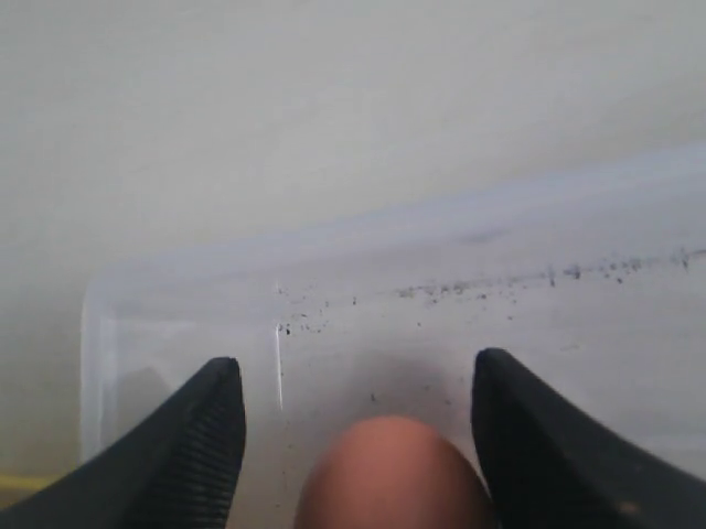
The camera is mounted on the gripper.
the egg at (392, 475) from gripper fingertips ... 2.6 centimetres
